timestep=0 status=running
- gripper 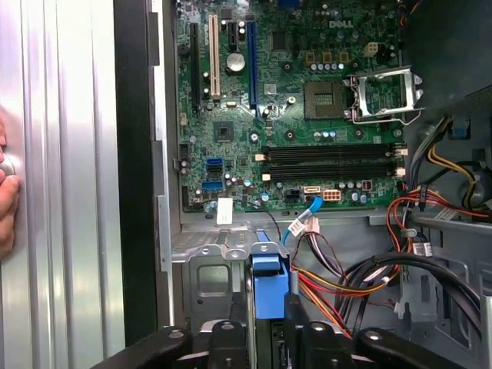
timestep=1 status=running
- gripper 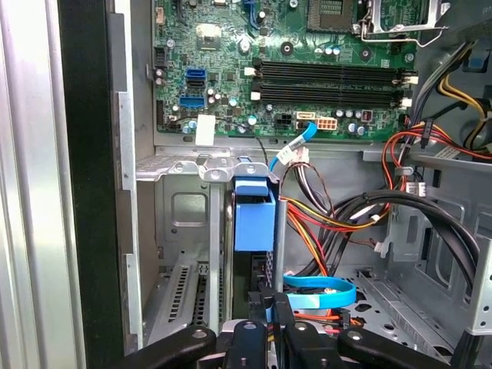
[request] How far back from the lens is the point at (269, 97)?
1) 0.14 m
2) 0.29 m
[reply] 2
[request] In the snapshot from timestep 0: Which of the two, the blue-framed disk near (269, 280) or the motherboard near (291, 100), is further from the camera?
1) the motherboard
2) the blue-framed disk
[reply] 1
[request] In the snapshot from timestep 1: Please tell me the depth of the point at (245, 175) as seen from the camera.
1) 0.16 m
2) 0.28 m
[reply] 1
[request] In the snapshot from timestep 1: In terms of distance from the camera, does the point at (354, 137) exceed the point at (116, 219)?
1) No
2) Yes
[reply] 2
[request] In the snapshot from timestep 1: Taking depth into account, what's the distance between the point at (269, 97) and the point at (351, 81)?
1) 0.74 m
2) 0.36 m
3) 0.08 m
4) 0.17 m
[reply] 3
